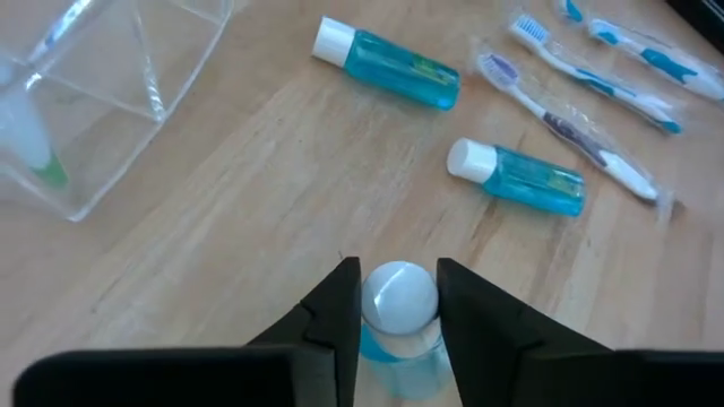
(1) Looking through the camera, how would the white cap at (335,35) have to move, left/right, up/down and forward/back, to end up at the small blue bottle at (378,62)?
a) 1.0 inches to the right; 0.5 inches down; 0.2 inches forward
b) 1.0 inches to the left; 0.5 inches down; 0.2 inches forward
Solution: a)
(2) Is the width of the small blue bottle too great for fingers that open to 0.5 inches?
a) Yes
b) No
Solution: a)
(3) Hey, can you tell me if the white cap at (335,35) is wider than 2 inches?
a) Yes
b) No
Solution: b)
